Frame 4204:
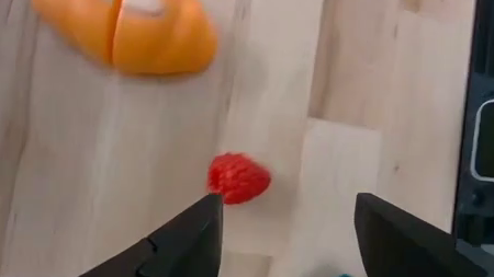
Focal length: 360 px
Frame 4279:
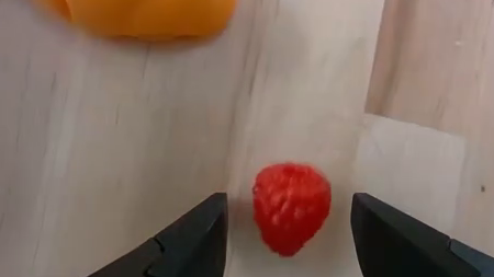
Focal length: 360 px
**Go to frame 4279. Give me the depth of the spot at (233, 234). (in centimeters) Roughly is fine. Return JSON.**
{"answer_cm": 11}

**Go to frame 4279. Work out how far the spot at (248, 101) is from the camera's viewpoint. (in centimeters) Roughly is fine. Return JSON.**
{"answer_cm": 12}

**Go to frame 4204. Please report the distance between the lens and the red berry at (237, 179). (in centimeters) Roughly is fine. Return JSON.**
{"answer_cm": 15}

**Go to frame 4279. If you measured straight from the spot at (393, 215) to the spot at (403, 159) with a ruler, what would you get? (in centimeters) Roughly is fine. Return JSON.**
{"answer_cm": 5}

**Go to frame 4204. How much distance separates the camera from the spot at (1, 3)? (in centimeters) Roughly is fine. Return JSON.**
{"answer_cm": 15}

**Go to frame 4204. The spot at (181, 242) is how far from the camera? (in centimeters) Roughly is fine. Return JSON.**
{"answer_cm": 7}

